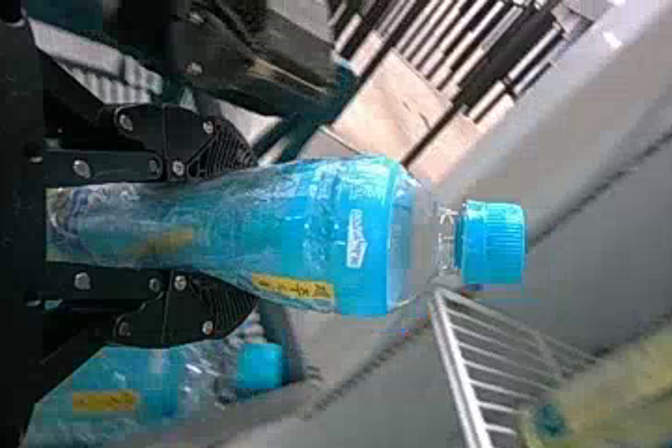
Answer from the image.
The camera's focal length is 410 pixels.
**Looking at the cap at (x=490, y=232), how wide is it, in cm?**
about 2.2 cm

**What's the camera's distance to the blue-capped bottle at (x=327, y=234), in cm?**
about 12.8 cm

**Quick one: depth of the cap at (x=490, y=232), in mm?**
about 140 mm

